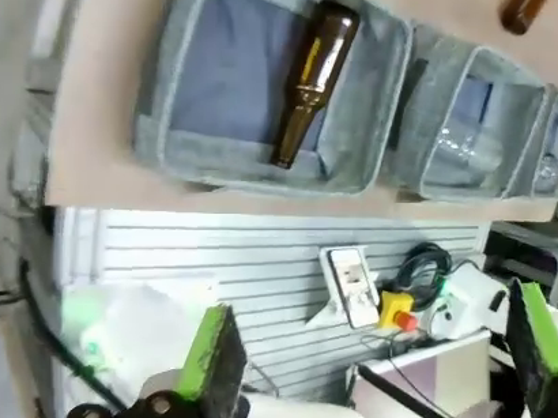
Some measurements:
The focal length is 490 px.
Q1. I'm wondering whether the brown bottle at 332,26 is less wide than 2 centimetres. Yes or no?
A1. No

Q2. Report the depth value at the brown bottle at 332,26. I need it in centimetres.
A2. ~52.2 centimetres

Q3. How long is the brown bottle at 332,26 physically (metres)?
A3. ~0.191 metres

